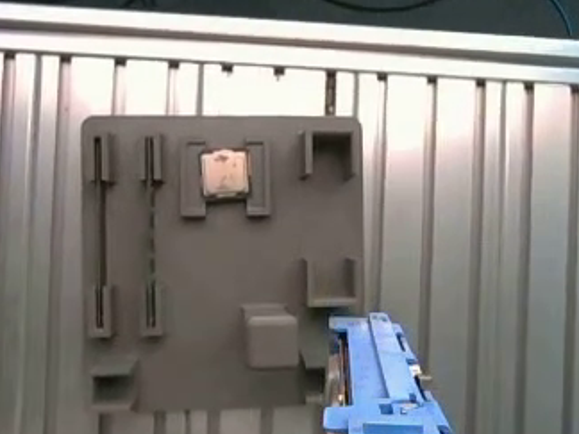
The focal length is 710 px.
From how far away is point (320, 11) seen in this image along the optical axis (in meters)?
1.409

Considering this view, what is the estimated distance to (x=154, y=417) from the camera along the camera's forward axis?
1.746ft

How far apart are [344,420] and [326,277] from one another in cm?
39.2

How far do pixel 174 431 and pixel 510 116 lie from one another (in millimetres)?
357

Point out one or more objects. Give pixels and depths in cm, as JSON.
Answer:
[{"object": "small square chip", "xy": [229, 172], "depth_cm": 52.1}, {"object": "disk", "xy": [385, 404], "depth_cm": 13.8}, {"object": "grey plate", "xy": [181, 295], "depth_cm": 52.8}]

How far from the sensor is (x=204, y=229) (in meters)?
0.530

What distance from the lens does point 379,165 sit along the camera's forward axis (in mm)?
550

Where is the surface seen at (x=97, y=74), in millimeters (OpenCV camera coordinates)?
(-143, -107, 539)

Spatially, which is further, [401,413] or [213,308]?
[213,308]

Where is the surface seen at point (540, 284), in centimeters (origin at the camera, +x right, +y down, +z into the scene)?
(20.1, 5.4, 55.3)

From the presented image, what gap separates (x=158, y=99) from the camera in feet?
1.773

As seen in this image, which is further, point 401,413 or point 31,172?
point 31,172

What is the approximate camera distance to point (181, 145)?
52.2 centimetres

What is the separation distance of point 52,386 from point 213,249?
0.155 meters

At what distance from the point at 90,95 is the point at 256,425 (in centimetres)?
27.8

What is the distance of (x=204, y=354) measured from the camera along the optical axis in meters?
0.528

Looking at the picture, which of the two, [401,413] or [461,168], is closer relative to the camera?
[401,413]

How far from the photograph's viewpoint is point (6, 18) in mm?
534
